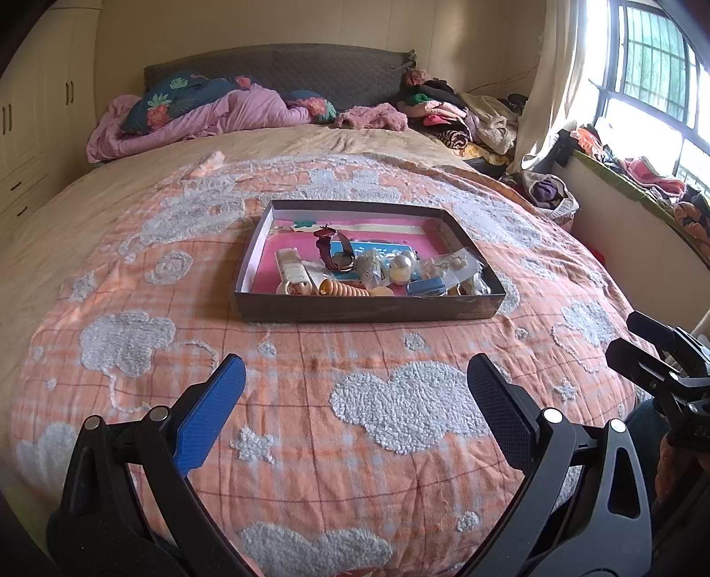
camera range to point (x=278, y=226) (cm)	42
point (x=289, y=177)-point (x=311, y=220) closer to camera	point (x=311, y=220)
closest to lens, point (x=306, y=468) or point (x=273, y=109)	point (x=306, y=468)
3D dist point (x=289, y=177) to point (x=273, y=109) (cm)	95
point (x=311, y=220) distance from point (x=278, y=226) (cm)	6
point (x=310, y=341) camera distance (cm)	26
